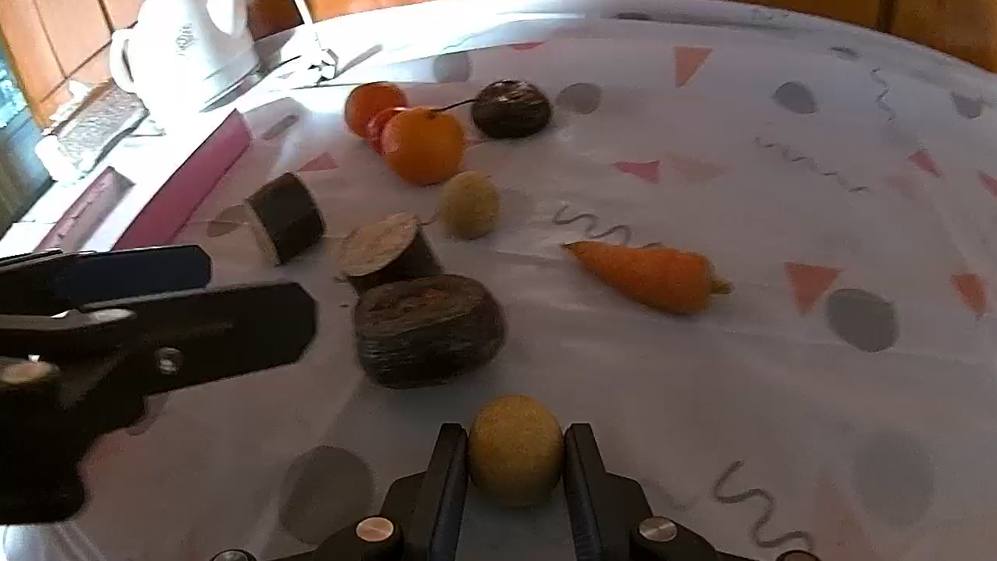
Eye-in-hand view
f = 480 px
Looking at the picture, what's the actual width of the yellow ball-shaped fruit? 22 millimetres.
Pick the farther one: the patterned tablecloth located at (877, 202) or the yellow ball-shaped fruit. The patterned tablecloth.
